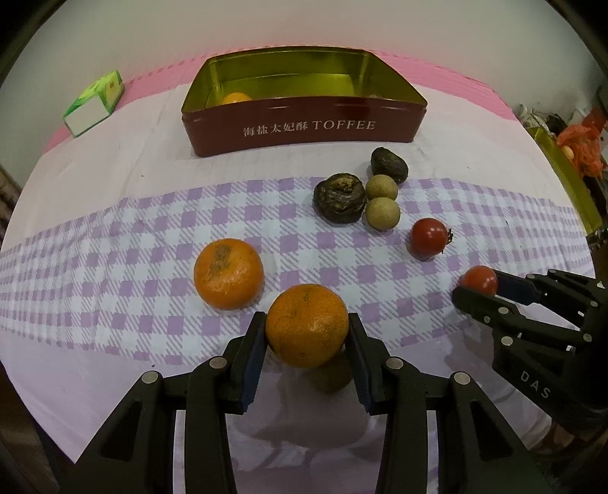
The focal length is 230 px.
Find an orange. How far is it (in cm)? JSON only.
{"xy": [307, 321], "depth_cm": 9.8}
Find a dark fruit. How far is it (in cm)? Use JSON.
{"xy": [338, 198], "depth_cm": 15.4}
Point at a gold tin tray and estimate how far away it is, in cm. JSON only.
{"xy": [326, 81], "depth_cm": 26.4}
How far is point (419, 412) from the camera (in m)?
0.05
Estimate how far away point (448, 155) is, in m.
0.21
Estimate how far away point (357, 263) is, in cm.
15.7
